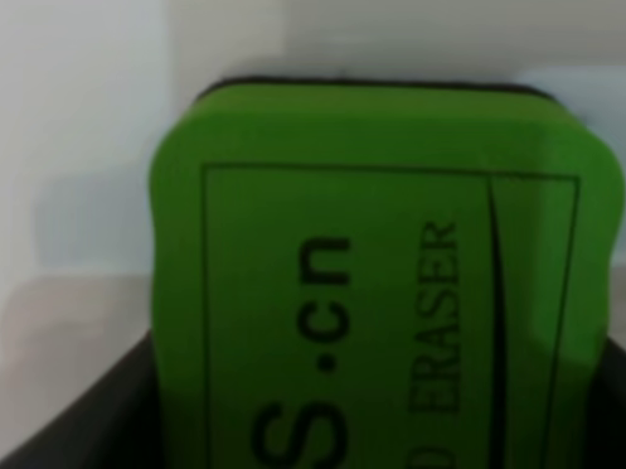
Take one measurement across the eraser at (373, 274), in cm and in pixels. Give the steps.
Actual size ≈ 5.5 cm
Opposite edges: (154, 274), (607, 274)
Apparent size = 607 − 154 = 453 px
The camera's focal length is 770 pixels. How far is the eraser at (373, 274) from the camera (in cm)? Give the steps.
Depth = focal length × actual size / apparent size = 770 × 5.5 / 453 = 9.3 cm
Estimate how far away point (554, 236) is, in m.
0.092
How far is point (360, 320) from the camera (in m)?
0.095
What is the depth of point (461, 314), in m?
0.095
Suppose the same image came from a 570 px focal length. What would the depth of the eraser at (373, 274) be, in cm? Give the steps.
Depth = focal length × actual size / apparent size = 570 × 5.5 / 453 = 6.9 cm
